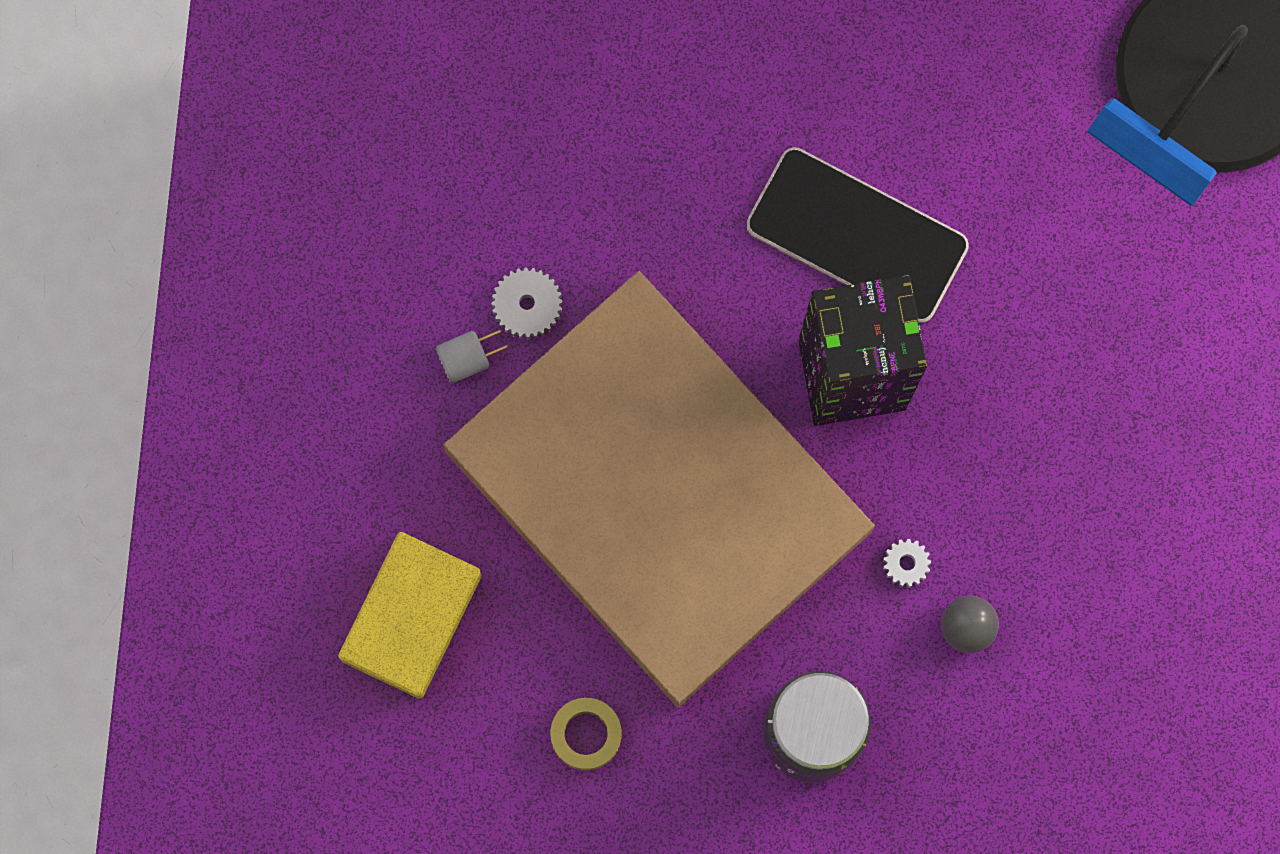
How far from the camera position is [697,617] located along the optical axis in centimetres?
281.8

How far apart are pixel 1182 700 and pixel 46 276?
1.404m

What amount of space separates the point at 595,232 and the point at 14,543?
3.448 ft

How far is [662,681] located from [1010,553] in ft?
0.927

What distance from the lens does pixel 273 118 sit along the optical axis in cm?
291.6

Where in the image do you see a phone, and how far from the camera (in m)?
(854, 230), 2.899 m

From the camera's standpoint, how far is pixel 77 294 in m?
3.783

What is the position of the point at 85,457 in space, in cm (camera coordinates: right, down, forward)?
(-54.3, 3.0, 375.8)

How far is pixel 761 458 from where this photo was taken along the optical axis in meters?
2.837

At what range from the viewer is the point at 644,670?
284.5 cm

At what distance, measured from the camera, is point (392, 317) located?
2.893m

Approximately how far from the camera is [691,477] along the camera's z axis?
2834 millimetres

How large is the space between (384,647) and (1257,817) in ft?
2.158

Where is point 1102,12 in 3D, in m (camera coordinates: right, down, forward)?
(0.354, -0.317, 2.936)

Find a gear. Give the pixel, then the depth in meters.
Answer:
(912, 553), 2.858 meters

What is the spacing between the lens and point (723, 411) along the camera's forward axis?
9.323 ft
